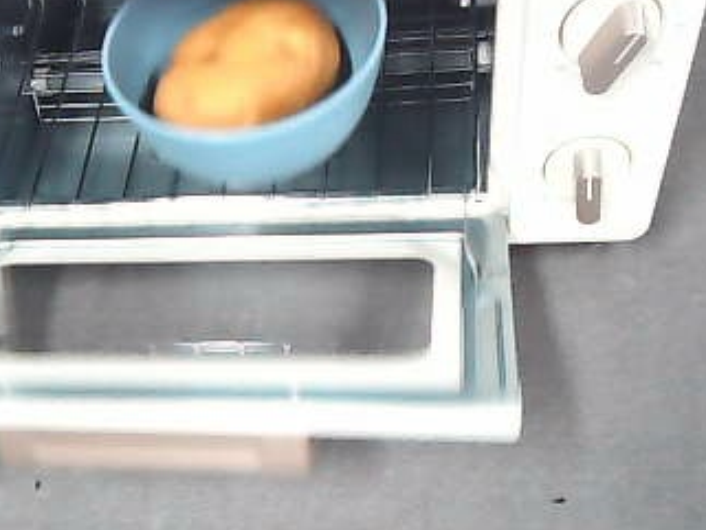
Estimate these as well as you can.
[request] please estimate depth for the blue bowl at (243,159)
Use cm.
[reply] Approximately 42.1 cm
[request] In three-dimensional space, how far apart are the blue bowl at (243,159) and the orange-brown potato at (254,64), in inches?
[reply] Approximately 1.6 in
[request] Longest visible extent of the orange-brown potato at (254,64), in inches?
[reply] Approximately 3.2 in
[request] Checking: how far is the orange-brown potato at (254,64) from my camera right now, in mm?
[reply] Approximately 420 mm
